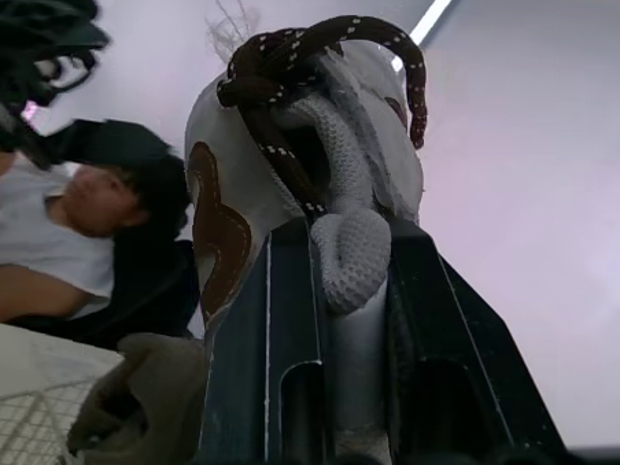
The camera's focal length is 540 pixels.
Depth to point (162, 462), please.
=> About 31.0 cm.
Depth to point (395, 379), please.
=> About 7.0 cm.
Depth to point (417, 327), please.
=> About 6.7 cm.
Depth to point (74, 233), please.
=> About 106.2 cm.
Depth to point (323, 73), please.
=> About 10.3 cm.
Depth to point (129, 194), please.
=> About 106.7 cm.
